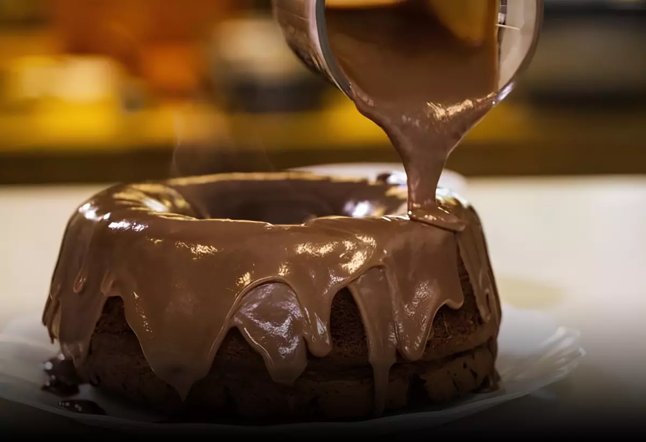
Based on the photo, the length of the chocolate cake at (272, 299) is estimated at 0.24 metres.
